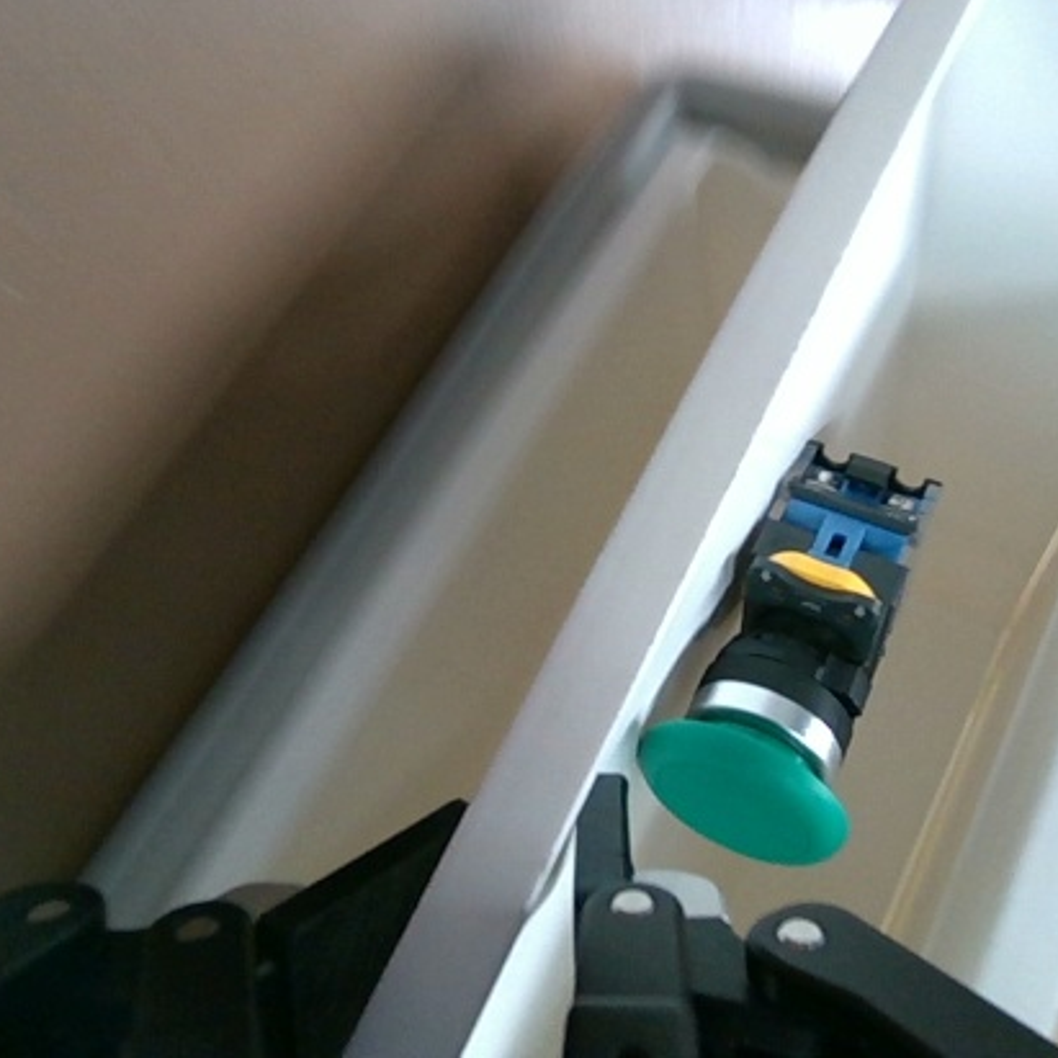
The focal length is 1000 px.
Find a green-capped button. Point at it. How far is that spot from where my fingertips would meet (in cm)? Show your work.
Where the fingertips would meet: pixel (529, 828), depth: about 16.4 cm
Green-capped button: pixel (734, 781), depth: about 16.5 cm
Forward = object depth - fingertip depth = 16.5 - 16.4 = 0.1 cm
Right of the fingertips: about 3.4 cm
Down from the fingertips: about -0.8 cm
Straight-line distance = sqrt(forward^2 + right^2 + down^2) = sqrt(0.1^2 + 3.4^2 + (-0.8)^2) = 3.5 cm
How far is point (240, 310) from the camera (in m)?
0.164
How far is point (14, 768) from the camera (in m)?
0.159
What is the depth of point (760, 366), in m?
0.146
